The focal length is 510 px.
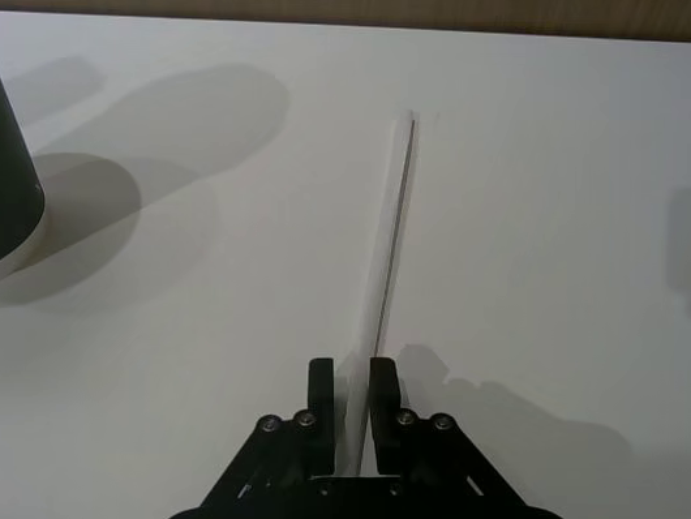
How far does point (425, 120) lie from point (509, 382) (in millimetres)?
155

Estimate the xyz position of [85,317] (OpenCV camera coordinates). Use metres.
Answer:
(-0.103, 0.023, 0.196)

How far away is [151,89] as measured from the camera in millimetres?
291

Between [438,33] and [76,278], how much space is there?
0.270 meters

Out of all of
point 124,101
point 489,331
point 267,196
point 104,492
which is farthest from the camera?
point 124,101

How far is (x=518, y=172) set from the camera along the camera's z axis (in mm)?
264

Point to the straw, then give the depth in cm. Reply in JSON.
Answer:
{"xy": [391, 227], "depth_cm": 23.6}

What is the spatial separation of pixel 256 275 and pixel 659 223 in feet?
0.621

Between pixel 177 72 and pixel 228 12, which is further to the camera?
pixel 228 12

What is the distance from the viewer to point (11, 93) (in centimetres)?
28.4

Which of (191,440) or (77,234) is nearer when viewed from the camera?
(191,440)

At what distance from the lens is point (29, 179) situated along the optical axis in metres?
0.207

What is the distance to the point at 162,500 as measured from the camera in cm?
15.9

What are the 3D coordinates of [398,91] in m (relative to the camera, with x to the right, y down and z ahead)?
(0.030, -0.097, 0.300)

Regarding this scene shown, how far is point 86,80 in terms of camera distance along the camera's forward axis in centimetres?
29.4

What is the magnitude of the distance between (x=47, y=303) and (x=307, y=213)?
116mm

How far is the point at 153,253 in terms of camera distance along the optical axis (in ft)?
0.715

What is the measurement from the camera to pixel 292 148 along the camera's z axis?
264 millimetres
